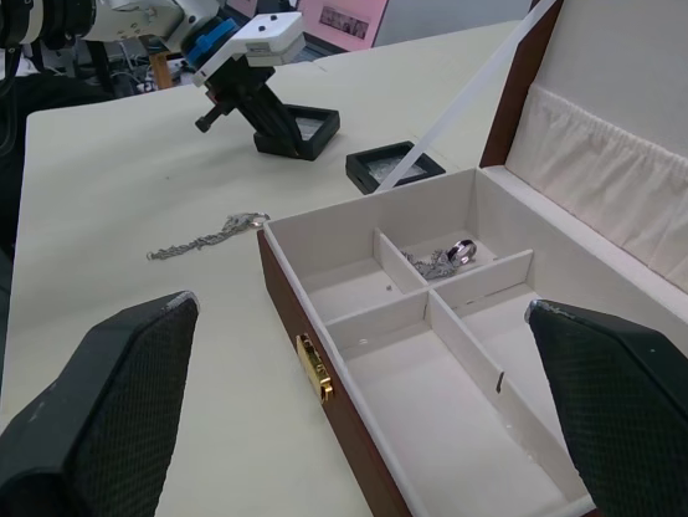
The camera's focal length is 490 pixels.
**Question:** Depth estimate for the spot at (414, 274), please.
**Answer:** ~12.0 inches

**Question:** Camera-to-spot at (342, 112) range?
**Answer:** ~23.1 inches

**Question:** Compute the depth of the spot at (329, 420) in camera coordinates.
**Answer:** ~10.0 inches

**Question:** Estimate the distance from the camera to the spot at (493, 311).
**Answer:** ~12.4 inches

